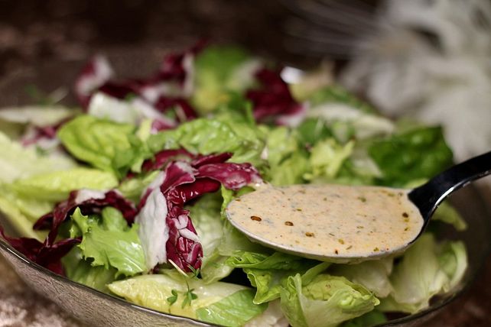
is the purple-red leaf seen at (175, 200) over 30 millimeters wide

Yes

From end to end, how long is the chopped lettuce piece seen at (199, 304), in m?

0.053 meters

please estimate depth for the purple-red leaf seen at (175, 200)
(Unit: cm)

33.4 centimeters

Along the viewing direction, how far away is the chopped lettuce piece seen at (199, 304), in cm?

32.3 centimeters

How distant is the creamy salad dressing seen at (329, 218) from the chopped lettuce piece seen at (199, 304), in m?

0.053 meters

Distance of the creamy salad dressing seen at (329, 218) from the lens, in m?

0.332 meters

